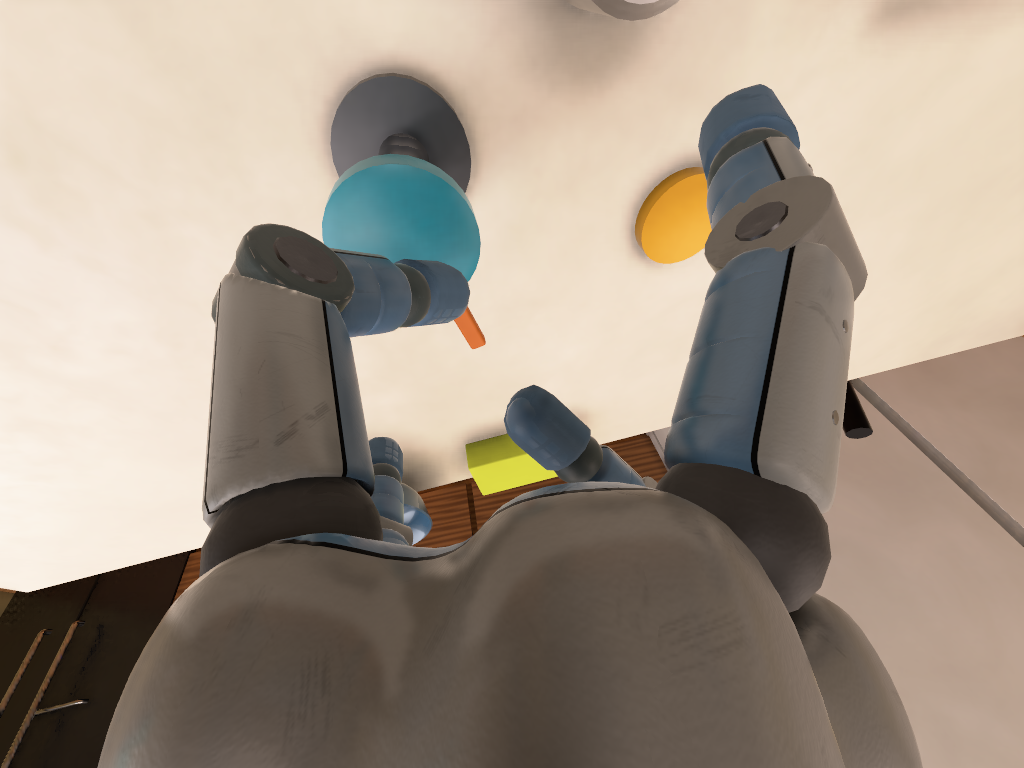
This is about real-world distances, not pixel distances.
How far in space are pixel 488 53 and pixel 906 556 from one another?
167.9 cm

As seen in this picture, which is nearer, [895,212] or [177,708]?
[177,708]

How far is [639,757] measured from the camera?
2.3 cm

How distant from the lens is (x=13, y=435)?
12.14 inches

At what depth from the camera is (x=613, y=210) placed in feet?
0.87

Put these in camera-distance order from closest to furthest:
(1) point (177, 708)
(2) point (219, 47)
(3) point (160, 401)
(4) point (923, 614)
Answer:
(1) point (177, 708)
(2) point (219, 47)
(3) point (160, 401)
(4) point (923, 614)

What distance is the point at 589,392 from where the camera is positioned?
422 mm

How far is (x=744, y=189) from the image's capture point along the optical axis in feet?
0.25

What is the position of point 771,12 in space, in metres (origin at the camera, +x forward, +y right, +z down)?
(0.198, 0.139, -0.199)

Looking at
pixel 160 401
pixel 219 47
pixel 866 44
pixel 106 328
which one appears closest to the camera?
pixel 219 47

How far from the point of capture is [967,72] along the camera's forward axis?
0.790ft

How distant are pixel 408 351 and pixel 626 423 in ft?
1.00

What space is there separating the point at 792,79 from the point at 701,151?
204 mm

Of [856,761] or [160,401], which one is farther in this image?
[160,401]

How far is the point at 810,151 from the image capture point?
0.852 ft

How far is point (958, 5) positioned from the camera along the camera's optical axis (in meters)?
0.21

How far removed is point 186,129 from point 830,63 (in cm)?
36.4

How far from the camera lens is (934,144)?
0.28 meters

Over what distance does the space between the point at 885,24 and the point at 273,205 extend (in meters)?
0.37

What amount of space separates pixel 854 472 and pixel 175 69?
1.82 m

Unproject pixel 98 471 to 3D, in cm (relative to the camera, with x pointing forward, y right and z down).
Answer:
(36.1, -40.5, 8.6)

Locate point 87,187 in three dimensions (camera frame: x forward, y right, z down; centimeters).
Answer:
(19.6, -22.6, -10.5)
